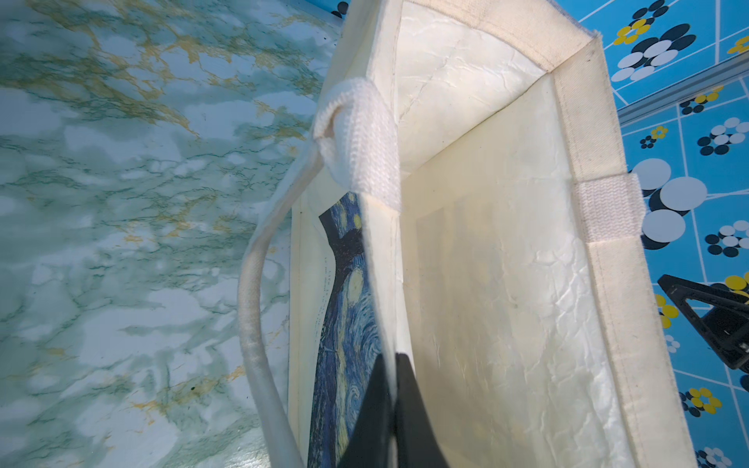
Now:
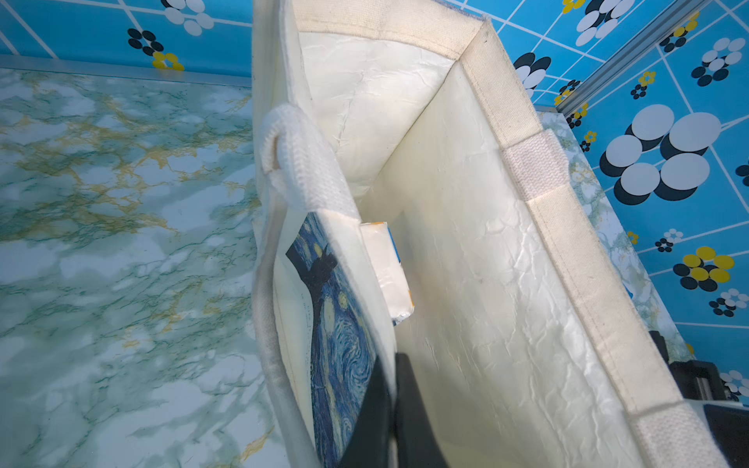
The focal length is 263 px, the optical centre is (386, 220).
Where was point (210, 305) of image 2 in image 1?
[222, 222]
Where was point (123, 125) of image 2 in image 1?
[156, 1]
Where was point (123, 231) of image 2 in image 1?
[139, 118]
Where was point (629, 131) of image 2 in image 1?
hidden
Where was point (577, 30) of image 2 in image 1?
[618, 65]
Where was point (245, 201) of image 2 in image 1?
[274, 128]
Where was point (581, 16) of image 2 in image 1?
[627, 53]
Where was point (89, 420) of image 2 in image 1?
[78, 304]
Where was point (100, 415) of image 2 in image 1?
[91, 303]
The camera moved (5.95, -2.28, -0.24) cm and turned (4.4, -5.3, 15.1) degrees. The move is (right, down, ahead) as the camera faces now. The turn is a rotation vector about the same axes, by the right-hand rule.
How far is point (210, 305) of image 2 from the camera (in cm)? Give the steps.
Same point in image 1: (222, 222)
Lens distortion: small
Without the rotation = (222, 222) rotated by (-4.4, 5.3, -15.1) degrees = (261, 279)
Shift in x = 261 - 210 = 51 px
Pixels from centre = 261 - 386 = -125 px
Depth = (focal length * move right - pixels from centre * move ahead) / shift = (263 * 5.95 - (-125) * (-0.24)) / 51 = (1564.85 - 30) / 51 = 1534.85 / 51 = 30.1 cm
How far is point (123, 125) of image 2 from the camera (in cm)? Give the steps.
Same point in image 1: (156, 1)
Lens distortion: small, but non-square pixels can throw off triangulation
Depth by eye ≈ 33.9 cm
